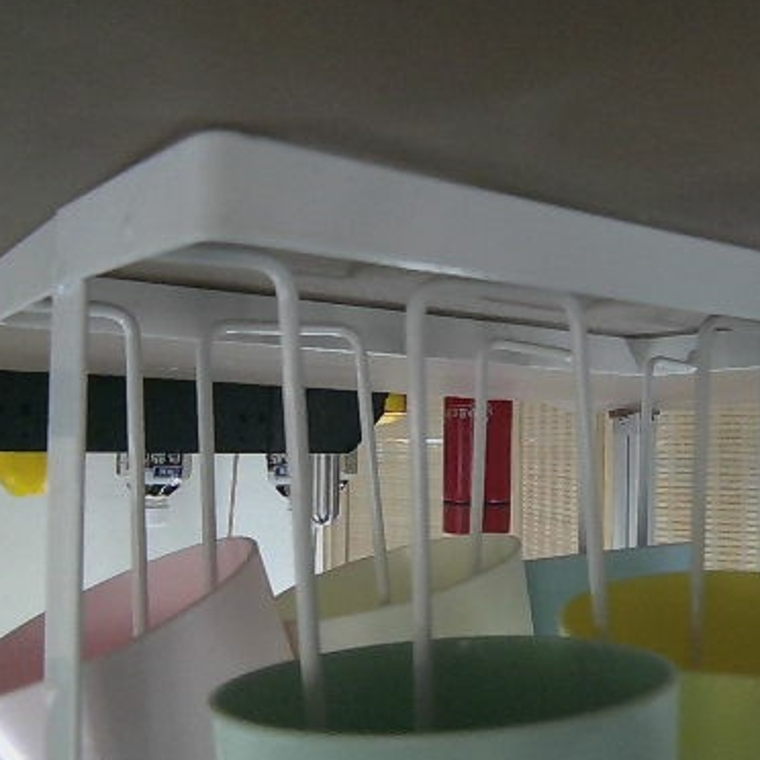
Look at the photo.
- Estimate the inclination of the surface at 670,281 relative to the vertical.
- 6°
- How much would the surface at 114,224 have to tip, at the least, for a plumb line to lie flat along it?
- 1°
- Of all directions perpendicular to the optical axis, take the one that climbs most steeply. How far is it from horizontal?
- 86°
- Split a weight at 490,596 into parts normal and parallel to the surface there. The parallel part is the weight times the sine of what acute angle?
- 80°
